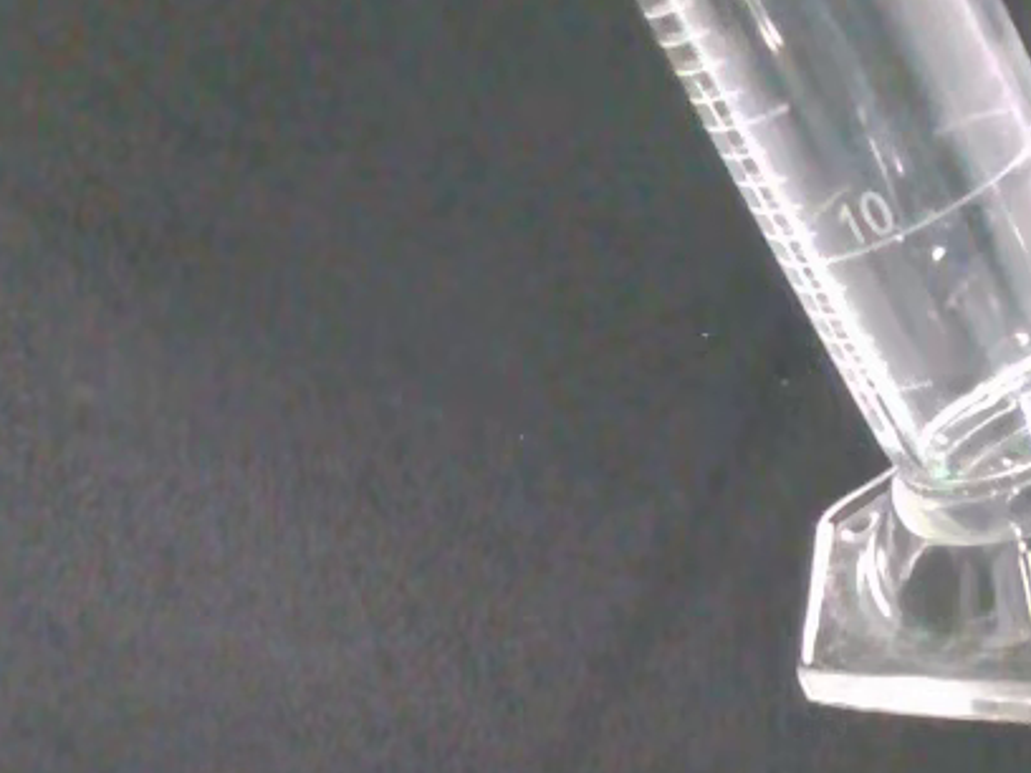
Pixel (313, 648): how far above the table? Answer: 0.0 centimetres
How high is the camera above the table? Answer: 28.7 centimetres
